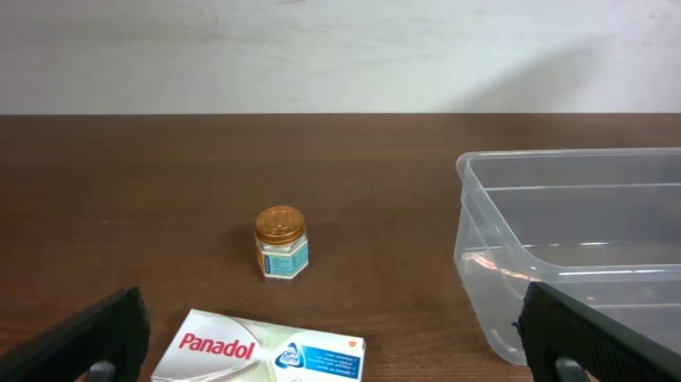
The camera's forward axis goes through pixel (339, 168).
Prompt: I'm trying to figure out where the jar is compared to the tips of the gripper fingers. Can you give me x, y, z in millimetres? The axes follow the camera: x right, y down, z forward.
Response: (-45, 9, 213)

